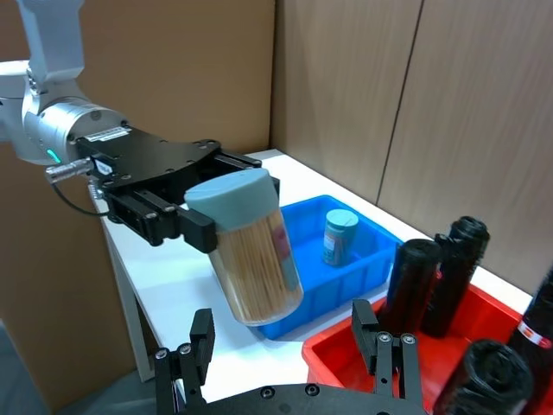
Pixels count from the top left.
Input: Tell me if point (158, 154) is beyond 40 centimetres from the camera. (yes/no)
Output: no
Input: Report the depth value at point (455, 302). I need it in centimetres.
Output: 39.8 centimetres
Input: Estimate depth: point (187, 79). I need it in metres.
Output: 0.768 metres
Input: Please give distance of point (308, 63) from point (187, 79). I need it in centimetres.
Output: 27.7 centimetres
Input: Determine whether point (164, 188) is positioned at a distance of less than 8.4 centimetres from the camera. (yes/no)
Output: no
